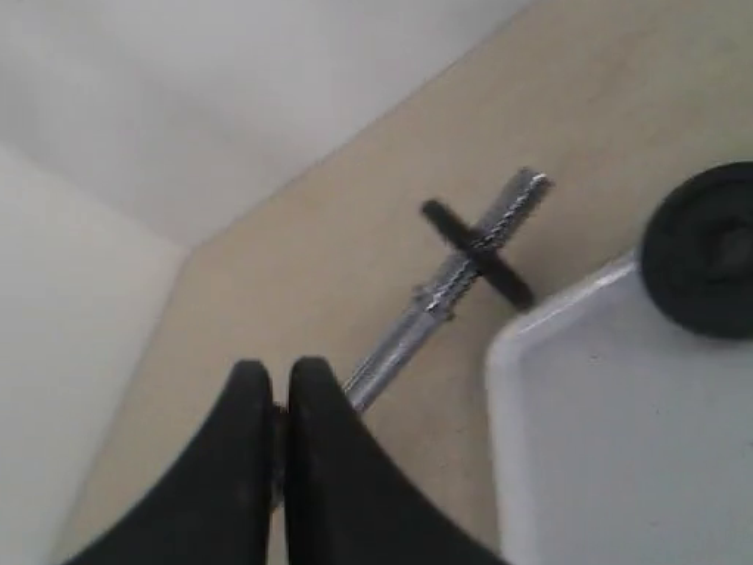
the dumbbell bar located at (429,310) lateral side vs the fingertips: Right
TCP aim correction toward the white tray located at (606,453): 16.9 cm to the right, then 17.1 cm down
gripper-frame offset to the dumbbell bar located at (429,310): 10.3 cm to the right, then 15.1 cm down, then 32.1 cm forward
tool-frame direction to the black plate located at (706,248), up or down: Down
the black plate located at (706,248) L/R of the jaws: Right
